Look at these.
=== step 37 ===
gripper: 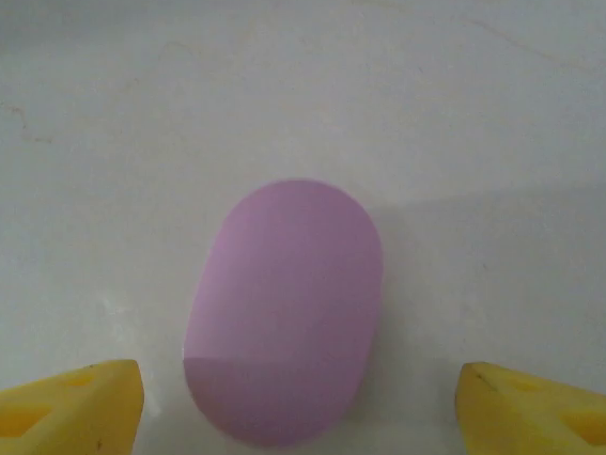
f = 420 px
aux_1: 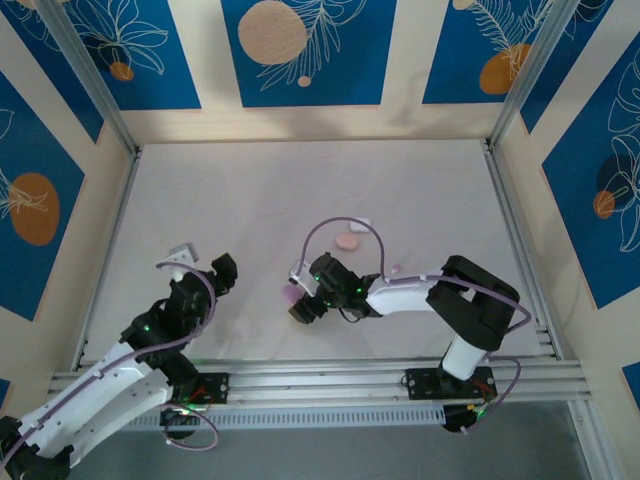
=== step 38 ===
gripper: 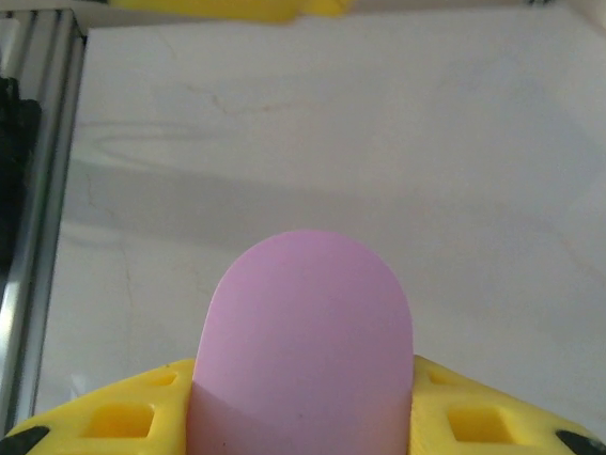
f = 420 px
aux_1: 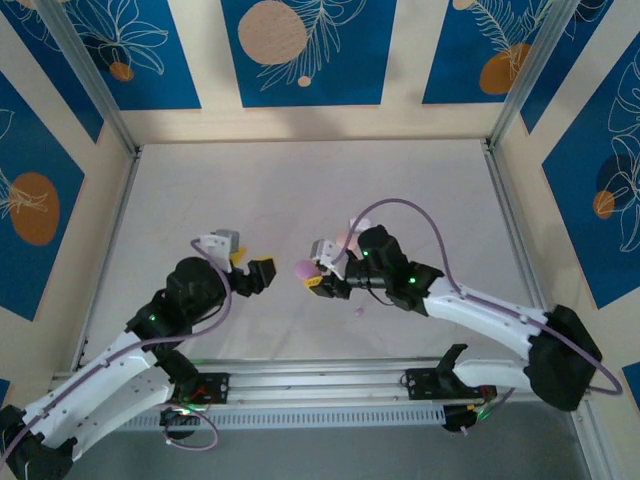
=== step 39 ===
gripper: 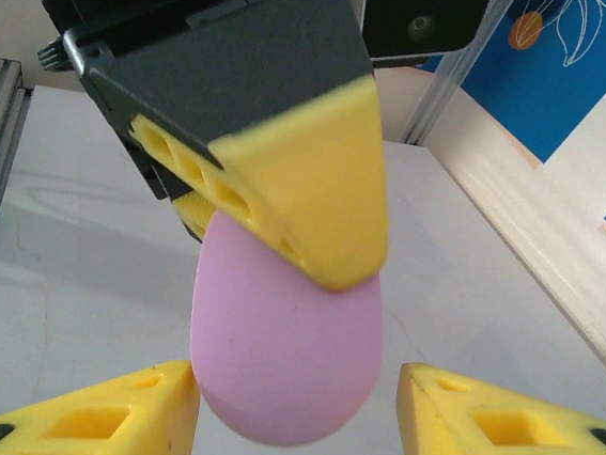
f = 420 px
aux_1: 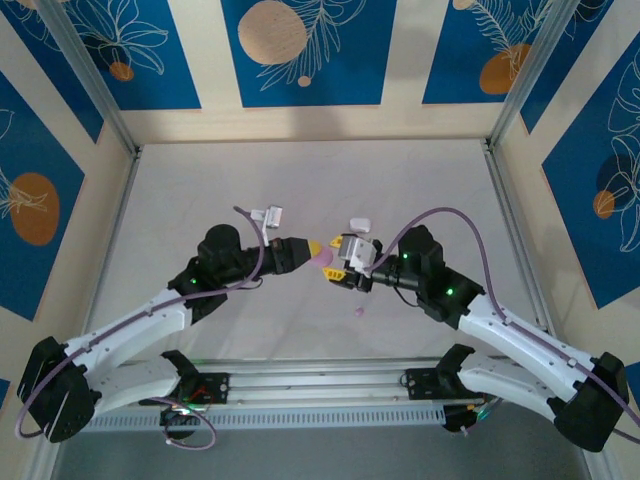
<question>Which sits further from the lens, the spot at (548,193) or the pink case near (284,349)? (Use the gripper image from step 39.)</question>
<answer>spot at (548,193)</answer>
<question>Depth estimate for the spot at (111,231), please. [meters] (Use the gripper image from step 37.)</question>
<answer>0.127</answer>
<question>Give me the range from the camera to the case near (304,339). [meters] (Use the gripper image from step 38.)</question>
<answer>0.080</answer>
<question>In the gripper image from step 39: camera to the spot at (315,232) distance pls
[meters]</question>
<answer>0.079</answer>
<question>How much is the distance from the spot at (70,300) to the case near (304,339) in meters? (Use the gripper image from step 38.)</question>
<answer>0.272</answer>
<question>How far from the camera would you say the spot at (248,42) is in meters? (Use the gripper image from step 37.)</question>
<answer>0.141</answer>
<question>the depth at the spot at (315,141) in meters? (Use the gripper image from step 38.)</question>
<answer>0.418</answer>
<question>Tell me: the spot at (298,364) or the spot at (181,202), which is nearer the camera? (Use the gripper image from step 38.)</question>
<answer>spot at (298,364)</answer>
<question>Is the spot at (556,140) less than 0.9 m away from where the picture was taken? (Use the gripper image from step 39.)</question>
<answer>yes</answer>
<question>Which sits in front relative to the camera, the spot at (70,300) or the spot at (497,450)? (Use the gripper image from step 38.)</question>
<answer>spot at (497,450)</answer>
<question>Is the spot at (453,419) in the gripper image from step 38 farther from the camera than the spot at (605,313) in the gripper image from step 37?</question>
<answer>no</answer>
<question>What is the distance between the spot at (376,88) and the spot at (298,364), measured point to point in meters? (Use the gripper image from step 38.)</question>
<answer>0.454</answer>
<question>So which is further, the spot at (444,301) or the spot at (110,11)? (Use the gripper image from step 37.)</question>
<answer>spot at (110,11)</answer>
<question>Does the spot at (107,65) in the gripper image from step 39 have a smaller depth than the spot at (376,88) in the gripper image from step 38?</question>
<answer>yes</answer>
